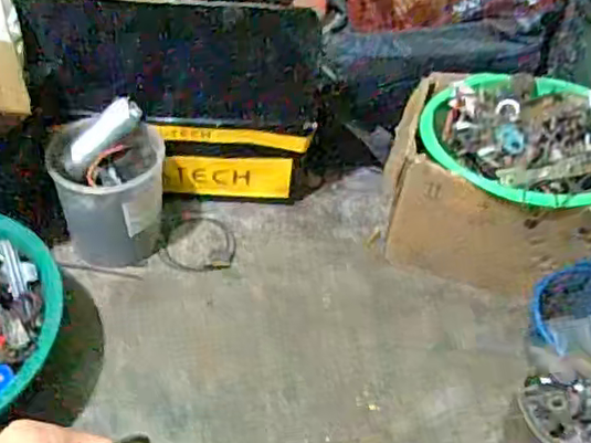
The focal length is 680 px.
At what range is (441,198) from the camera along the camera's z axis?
0.95 m

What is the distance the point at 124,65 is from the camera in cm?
100.4

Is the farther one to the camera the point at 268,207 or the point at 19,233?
the point at 268,207

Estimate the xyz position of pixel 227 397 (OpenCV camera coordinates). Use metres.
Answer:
(-0.093, 0.231, 0.869)

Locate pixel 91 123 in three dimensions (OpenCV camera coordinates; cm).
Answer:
(-30.1, -14.4, 96.6)

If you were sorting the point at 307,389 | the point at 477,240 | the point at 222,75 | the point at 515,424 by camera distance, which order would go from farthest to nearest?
1. the point at 222,75
2. the point at 477,240
3. the point at 307,389
4. the point at 515,424

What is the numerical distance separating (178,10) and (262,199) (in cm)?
32.7

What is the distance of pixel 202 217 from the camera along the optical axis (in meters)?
1.11

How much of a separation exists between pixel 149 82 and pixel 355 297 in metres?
0.45

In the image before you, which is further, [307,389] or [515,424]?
[307,389]

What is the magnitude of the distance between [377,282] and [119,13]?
1.815ft

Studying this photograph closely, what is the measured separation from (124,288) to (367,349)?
35.8cm

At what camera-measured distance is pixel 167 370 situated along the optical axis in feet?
2.90

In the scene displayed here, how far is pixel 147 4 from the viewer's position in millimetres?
1006

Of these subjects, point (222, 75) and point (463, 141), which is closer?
point (463, 141)

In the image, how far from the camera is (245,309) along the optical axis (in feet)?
3.22

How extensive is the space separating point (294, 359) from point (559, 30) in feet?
2.11

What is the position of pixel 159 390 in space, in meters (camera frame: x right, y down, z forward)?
(-0.181, 0.223, 0.862)

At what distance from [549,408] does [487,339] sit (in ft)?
0.65

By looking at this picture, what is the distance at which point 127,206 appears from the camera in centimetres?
97.2

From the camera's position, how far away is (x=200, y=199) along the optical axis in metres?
1.15

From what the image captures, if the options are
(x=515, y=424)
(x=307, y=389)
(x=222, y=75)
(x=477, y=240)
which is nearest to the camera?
(x=515, y=424)

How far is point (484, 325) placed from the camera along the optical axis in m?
1.00
